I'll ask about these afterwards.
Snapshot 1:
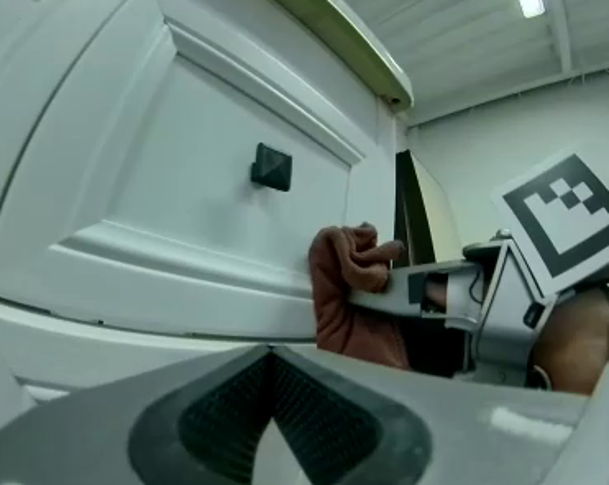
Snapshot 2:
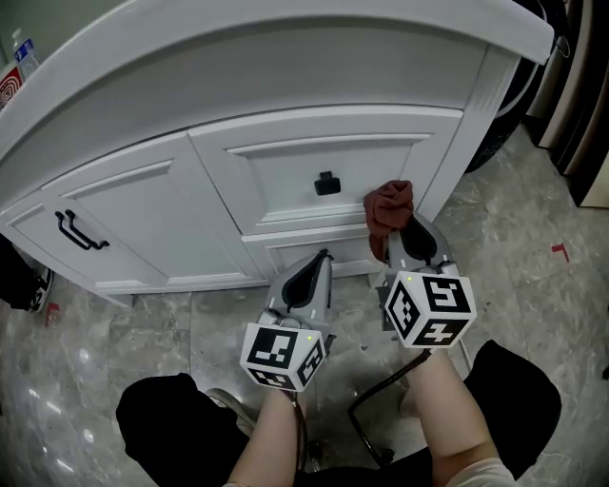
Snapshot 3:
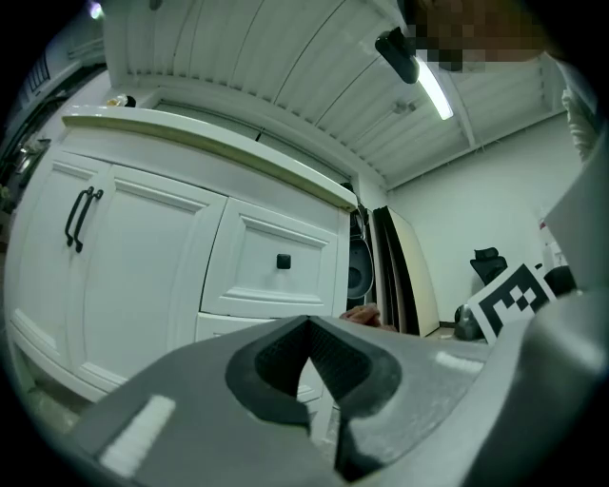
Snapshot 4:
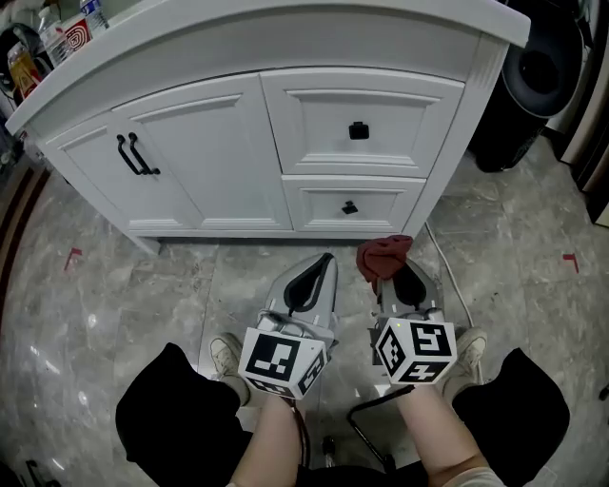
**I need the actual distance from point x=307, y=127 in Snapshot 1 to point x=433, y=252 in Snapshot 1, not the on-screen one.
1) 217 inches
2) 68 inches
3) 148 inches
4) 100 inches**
2)

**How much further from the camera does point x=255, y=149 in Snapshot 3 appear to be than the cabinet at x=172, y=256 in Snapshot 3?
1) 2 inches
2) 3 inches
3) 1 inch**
2)

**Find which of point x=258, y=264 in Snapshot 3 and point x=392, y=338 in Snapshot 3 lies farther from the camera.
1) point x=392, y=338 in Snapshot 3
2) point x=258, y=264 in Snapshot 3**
2)

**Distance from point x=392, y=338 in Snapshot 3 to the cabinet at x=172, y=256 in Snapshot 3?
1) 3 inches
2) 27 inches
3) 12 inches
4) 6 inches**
3)

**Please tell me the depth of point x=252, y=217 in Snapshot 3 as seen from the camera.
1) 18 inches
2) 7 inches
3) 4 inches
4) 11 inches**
4)

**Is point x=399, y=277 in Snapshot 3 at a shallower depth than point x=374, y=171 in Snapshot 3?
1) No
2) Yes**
2)

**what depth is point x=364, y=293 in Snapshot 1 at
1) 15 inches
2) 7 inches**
2)

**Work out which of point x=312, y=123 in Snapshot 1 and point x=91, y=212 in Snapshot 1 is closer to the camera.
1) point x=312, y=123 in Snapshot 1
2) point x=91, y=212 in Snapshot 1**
2)

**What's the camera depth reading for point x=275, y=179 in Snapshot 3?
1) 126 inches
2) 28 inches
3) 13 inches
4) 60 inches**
3)

